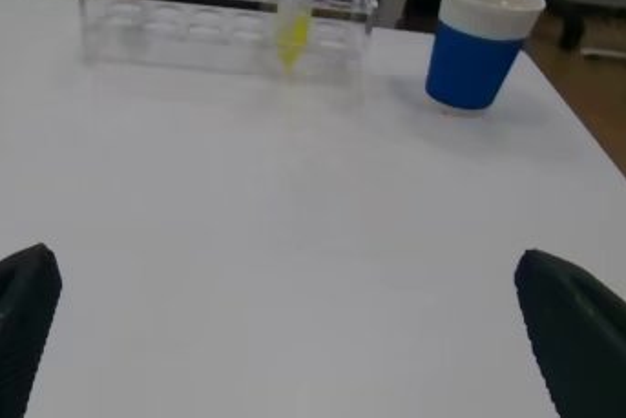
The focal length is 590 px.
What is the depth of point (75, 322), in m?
0.293
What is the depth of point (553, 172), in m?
0.447
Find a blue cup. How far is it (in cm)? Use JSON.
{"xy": [490, 11], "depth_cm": 43.5}
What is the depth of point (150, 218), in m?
0.360
